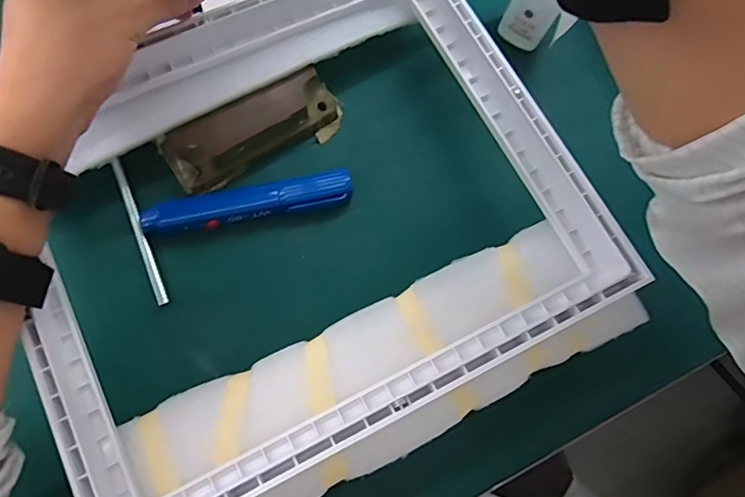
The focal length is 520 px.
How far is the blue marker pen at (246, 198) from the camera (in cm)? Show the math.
Edge pixels: (141, 224), (353, 186)
Physical size across the view ≈ 14.8 cm
Size in the image = √((353 − 141)² + (224 − 186)²) = 215 px
Depth = focal length × physical size / size in the image = 520 × 14.8 / 215 = 35.8 cm
